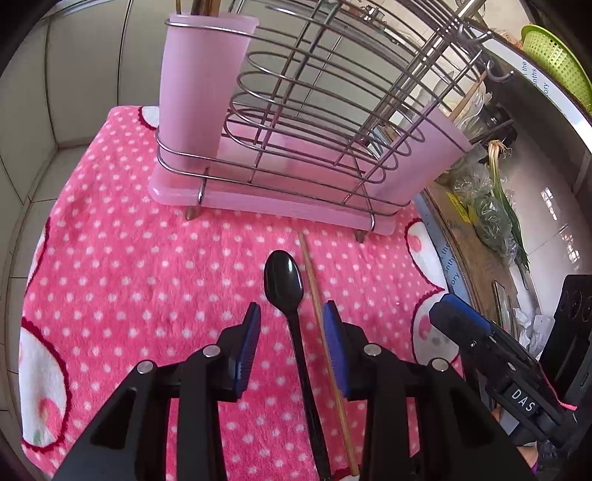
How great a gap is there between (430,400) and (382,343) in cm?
16.7

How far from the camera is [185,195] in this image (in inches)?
6.43

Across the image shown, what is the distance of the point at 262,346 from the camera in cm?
16.5

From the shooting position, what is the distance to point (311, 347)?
0.179 metres

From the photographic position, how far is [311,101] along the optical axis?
84.6cm

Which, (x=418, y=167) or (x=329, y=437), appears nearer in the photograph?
(x=329, y=437)

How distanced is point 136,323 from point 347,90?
108.1 centimetres

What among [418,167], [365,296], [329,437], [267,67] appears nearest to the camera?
[329,437]

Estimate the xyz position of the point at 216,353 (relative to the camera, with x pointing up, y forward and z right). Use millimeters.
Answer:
(-38, 75, -29)

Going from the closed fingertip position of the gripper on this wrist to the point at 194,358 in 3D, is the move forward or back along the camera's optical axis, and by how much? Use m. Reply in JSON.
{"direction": "back", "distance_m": 0.059}

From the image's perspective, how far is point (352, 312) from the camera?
0.211m

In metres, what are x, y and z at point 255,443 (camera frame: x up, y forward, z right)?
(-0.141, 0.121, -0.029)

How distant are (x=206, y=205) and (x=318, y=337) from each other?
0.145 metres

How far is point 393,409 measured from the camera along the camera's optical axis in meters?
0.050

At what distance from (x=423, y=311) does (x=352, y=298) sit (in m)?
0.116

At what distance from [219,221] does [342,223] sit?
12.0 centimetres

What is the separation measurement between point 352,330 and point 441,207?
1.346 feet

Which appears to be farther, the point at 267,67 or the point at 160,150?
the point at 267,67

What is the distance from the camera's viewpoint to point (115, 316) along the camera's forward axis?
0.409 ft

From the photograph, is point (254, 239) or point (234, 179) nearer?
point (234, 179)

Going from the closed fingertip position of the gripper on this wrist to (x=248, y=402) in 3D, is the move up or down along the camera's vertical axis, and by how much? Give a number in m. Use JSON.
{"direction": "down", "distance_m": 0.076}

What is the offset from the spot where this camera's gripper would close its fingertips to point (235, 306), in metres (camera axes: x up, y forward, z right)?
(-0.009, 0.041, -0.045)

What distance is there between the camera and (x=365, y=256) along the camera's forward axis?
25.6 centimetres

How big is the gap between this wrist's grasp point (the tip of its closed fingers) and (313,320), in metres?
0.068

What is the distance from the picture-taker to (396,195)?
0.711ft

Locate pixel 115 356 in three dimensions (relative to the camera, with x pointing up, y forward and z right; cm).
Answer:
(-7.6, 11.3, -12.8)

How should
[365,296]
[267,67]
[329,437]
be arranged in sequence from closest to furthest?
[329,437]
[365,296]
[267,67]
